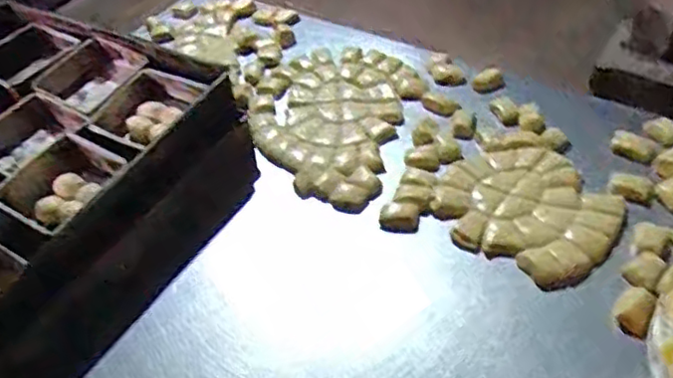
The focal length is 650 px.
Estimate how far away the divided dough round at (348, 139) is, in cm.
87.7
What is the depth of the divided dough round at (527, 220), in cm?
72.9
